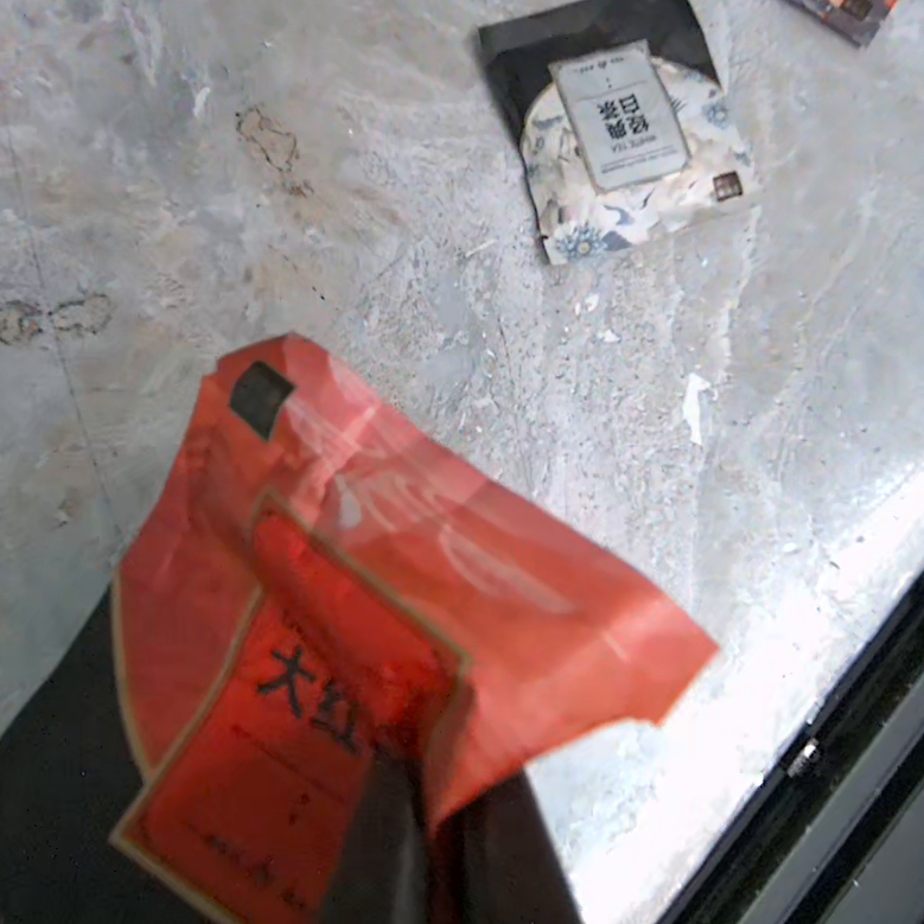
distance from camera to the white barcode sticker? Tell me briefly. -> That's 28.9 cm.
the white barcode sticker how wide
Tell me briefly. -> I'd estimate 3.6 cm.
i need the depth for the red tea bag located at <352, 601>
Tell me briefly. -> That's 9.3 cm.
